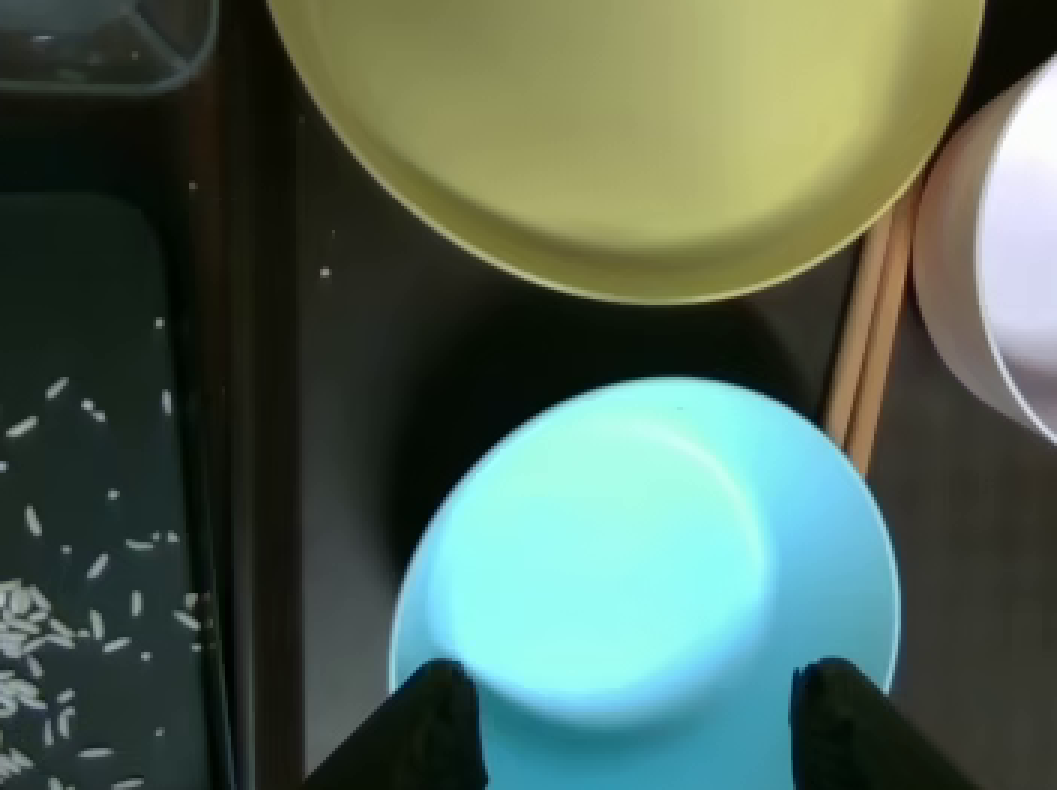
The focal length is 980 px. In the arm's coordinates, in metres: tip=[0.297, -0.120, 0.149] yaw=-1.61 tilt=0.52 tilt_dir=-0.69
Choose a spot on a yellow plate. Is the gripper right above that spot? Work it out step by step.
Yellow plate: at (630, 22)
Spot straight below the gripper: (418, 471)
Gap right in the picture: about 0.053 m
Gap up in the picture: about 0.114 m
Picture right, in the arm's axes = (cos(yaw), sin(yaw)) = (cos(-1.61), sin(-1.61)) = (-0.039, -0.999)
Picture up, in the arm's axes = (-sin(yaw), cos(yaw)) = (0.999, -0.039)
Move = gap right * picture right + gap up * picture up = 0.053 * (-0.039, -0.999) + 0.114 * (0.999, -0.039) = (0.112, -0.057) m
Target = tip + move = (0.297, -0.120) + (0.112, -0.057) = (0.409, -0.177) m
Length of the move = sqrt(0.112^2 + (-0.057)^2) = 0.126 m
Lined up (within 0.02 m)? 0.126 >= 0.02, so no
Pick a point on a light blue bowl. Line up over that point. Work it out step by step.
Light blue bowl: at (657, 555)
Spot straight below the gripper: (418, 471)
Gap right in the picture: about 0.062 m
Gap up in the picture: about -0.025 m
Picture right, in the arm's axes = (cos(yaw), sin(yaw)) = (cos(-1.61), sin(-1.61)) = (-0.039, -0.999)
Picture up, in the arm's axes = (-sin(yaw), cos(yaw)) = (0.999, -0.039)
Move = gap right * picture right + gap up * picture up = 0.062 * (-0.039, -0.999) + (-0.025) * (0.999, -0.039) = (-0.027, -0.061) m
Target = tip + move = (0.297, -0.120) + (-0.027, -0.061) = (0.270, -0.181) m
Length of the move = sqrt((-0.027)^2 + (-0.061)^2) = 0.067 m
Lined up before the move (within 0.02 m)? 0.067 >= 0.02, so no
